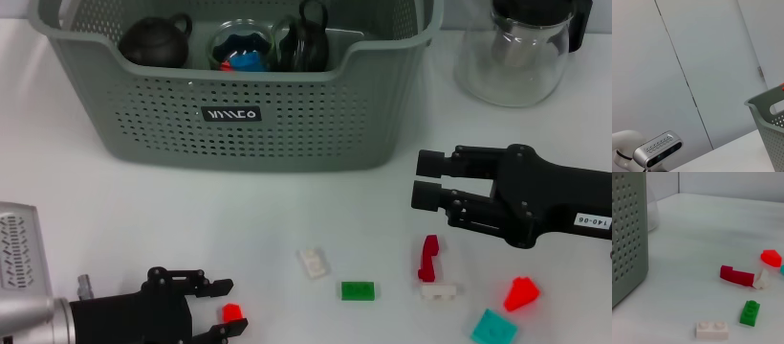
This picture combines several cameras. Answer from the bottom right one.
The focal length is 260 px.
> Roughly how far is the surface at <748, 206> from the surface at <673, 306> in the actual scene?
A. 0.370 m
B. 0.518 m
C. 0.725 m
B
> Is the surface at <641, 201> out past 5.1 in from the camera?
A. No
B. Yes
B
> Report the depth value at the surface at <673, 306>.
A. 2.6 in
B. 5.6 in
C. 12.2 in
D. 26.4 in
C
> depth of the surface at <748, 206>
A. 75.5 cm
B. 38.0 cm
A
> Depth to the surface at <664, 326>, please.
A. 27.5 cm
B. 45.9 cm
A
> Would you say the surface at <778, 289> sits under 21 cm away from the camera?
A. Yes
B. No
B
